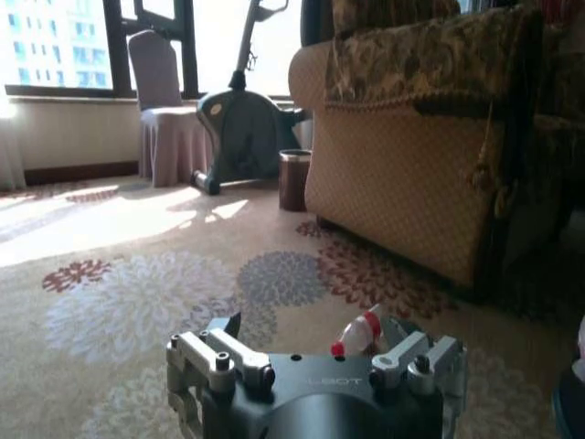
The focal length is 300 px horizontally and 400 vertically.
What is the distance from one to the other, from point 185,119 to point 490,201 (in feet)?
6.739

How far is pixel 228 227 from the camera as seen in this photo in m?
1.525

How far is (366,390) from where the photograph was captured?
117 millimetres

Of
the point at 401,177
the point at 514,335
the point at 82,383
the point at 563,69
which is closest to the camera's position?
the point at 82,383

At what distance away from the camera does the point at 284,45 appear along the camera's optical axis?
327.2 cm

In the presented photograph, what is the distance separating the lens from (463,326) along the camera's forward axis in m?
0.885

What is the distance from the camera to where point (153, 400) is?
2.108ft

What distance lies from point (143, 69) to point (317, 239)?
1.969 metres

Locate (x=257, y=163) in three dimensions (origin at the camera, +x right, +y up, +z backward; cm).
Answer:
(-31.3, 35.0, -233.8)

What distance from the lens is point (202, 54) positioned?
115.71 inches

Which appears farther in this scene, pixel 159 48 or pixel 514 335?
pixel 159 48

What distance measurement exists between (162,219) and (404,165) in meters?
1.246

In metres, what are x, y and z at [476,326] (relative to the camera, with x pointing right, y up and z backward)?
(0.533, -0.232, -0.881)

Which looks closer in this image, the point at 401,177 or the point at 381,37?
the point at 381,37

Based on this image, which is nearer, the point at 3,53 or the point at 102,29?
the point at 3,53

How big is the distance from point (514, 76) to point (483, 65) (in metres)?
0.070

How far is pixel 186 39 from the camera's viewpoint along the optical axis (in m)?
2.821

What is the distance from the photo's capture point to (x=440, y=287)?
3.500 feet

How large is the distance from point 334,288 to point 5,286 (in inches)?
44.27

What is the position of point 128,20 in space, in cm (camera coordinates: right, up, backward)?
(-144.0, 129.2, -252.0)

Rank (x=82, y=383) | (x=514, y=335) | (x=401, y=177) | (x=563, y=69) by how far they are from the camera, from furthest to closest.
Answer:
(x=563, y=69), (x=401, y=177), (x=514, y=335), (x=82, y=383)

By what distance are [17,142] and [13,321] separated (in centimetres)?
180.7

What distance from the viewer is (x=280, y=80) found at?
10.797 ft
